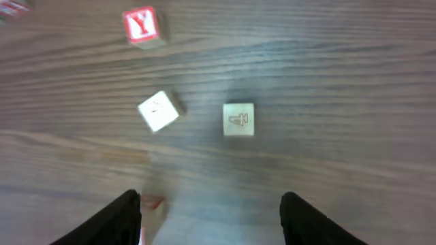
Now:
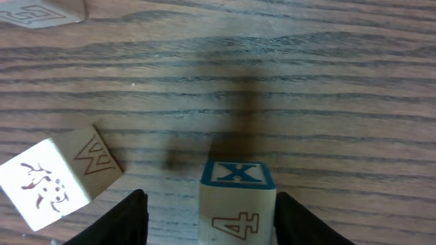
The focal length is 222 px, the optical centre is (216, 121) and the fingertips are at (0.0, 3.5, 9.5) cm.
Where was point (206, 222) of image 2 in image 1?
[226, 118]
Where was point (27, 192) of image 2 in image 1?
[153, 113]
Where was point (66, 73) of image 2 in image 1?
[158, 68]
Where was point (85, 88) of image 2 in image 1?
[167, 73]
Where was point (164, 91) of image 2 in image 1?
[204, 72]
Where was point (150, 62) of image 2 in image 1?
[197, 60]
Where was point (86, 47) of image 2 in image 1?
[168, 55]
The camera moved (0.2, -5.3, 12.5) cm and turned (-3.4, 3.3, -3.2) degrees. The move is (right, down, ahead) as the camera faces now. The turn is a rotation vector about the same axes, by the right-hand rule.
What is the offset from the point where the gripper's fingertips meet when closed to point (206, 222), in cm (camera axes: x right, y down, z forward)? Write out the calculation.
Match in image 1: (226, 118)
Lens distortion: small
Corrected for the turn = (226, 118) rotated by (3.4, -3.3, 3.2) degrees = (214, 105)
Disparity in y = 105 - 222 = -117 px
Pixels from centre = 105 - 121 = -16 px
Depth = (focal length * move down - pixels from centre * move ahead) / disparity = (222 * (-5.3) - (-16) * 12.5) / (-117) = (-1176.6 - (-200)) / (-117) = -976.6 / (-117) = 8.3 cm
Right of the camera = (x - centre x) * depth / focal length = (206 - 216) * 8.3 / 222 = -0.4 cm
Down from the camera = (y - centre y) * depth / focal length = (222 - 121) * 8.3 / 222 = 3.8 cm
Offset = (right, down, depth) - fingertips = (-0.4, 3.8, 8.3) - (0.0, 3.5, 9.5) = (-0.4, 0.3, -1.2) cm
Between the fingers? yes
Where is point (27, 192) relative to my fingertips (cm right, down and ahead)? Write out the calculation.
Match in image 1: (153, 113)
Lens distortion: small
Corrected for the turn = (153, 113) rotated by (3.4, -3.3, 3.2) degrees = (140, 96)
Disparity in x = 140 - 27 = 113 px
Pixels from centre = 140 - 216 = -76 px
Depth = (focal length * move right - pixels from centre * move ahead) / disparity = (222 * 0.2 - (-76) * 12.5) / 113 = (44.4 - (-950)) / 113 = 994.4 / 113 = 8.8 cm
Right of the camera = (x - centre x) * depth / focal length = (27 - 216) * 8.8 / 222 = -7.5 cm
Down from the camera = (y - centre y) * depth / focal length = (192 - 121) * 8.8 / 222 = 2.8 cm
Offset = (right, down, depth) - fingertips = (-7.5, 2.8, 8.8) - (0.0, 3.5, 9.5) = (-7.5, -0.7, -0.7) cm
Between the fingers? no
